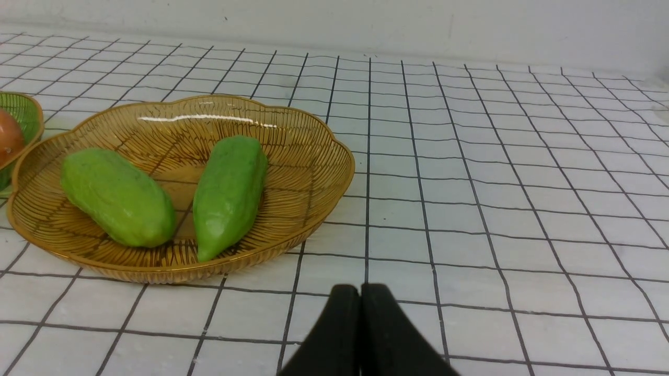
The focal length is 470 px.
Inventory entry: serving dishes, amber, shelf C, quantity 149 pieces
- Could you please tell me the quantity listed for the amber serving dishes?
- 149 pieces
- What depth does the camera see the point at <133, 212> at, in inches? A rough figure will do. Format: JSON
- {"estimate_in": 13}
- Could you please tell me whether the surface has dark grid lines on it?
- Yes, dark lines form a grid across the white surface.
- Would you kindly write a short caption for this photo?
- Two green, fruit-like objects rest in an amber dish on a white surface with a black grid.
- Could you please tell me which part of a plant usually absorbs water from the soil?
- The roots
- If you measured from the camera, would the point at <69, 243> or the amber plate near <313, 156> be closer? Format: JSON
- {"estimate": "point at <69, 243>"}
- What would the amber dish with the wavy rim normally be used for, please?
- Holding or serving food
